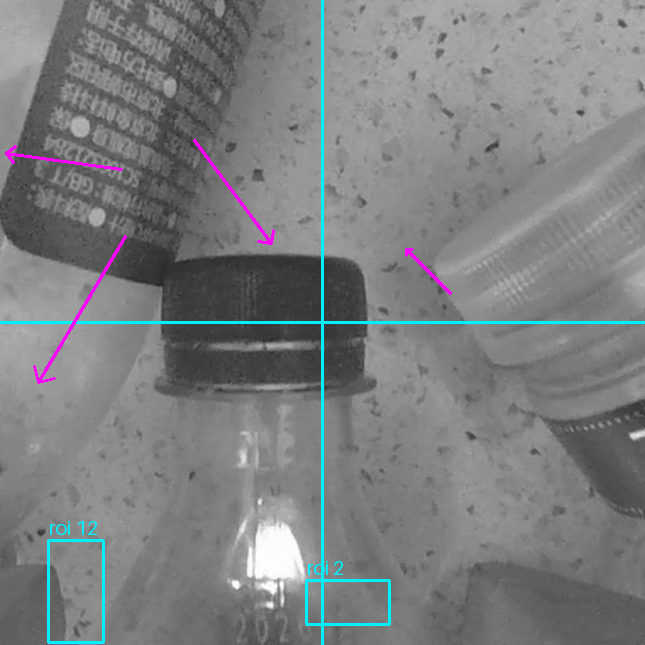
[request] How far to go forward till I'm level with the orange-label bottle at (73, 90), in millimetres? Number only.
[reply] 12
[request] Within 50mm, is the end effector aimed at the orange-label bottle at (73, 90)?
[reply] No.
